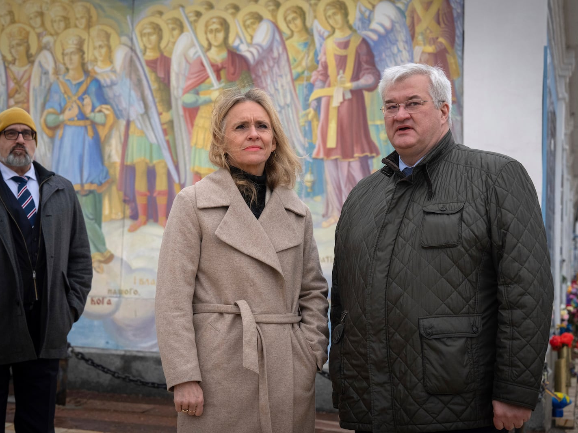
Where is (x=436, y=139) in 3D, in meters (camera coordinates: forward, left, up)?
(2.83, -0.60, 0.31)

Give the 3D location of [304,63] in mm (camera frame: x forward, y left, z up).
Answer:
(6468, -144, 1427)

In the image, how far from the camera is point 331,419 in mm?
6016

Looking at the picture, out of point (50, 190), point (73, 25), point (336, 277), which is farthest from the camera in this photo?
point (73, 25)

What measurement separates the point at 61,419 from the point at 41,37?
3.90 m

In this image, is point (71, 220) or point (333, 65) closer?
point (71, 220)

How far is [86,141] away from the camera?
7.04 metres

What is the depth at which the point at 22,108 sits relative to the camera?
287 inches

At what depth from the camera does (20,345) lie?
3766 millimetres

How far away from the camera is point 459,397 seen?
2.52m

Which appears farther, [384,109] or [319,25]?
[319,25]

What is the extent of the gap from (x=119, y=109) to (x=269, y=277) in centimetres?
462

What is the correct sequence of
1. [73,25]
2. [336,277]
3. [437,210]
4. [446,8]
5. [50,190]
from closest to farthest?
[437,210] < [336,277] < [50,190] < [446,8] < [73,25]

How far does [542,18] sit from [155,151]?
12.3ft

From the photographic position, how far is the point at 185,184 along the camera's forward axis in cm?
677

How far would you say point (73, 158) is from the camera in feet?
23.2

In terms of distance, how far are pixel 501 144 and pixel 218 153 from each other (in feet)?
11.5

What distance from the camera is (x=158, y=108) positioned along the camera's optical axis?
270 inches

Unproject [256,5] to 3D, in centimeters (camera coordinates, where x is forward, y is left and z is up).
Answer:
(660, 31, 202)

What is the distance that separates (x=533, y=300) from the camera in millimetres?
2455

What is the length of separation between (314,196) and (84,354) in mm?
2772

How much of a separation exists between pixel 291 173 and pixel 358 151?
3.32m

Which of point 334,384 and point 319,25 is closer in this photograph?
point 334,384
